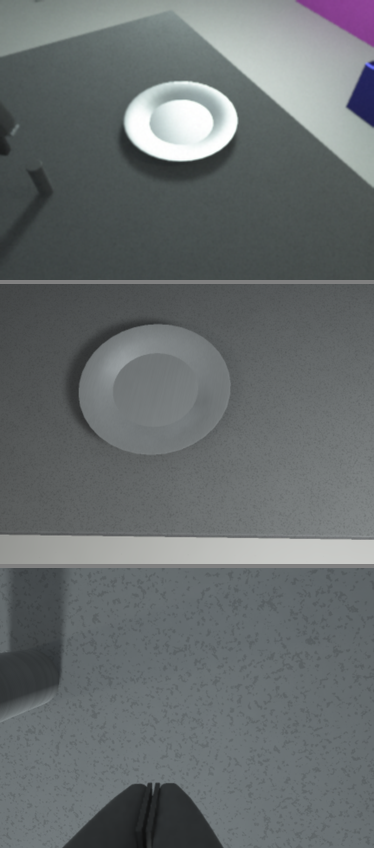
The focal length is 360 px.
does point column 62, row 756 sit closer to the lens than point column 370, row 739 does
no
Work out how far point column 253, row 677 is from the camera's viewpoint. Answer in m. Tell me briefly.
Close to 0.158 m.
Measure point column 62, row 756 to point column 269, row 570, straight line. Answer in m. Tell me briefly.
About 0.130 m.
Along the viewing direction, how far away is point column 269, row 570? Answer in m. Tell me briefly.
0.147 m or so.
How far off is point column 66, row 796 from whoever took this picture? Answer in m. Tell me briefly.
I'd say 0.187 m.
Please determine how far apart point column 66, row 796 and point column 110, row 785 are. Answer in m. Tell me briefly.
I'd say 0.026 m.
Please estimate how far point column 74, row 580 lies from point column 370, row 739. Answer in m. Tell me briefly.
My estimate is 0.147 m.
What's the depth to point column 110, row 785? Answer in m. Tell me briefly.
Maybe 0.182 m.
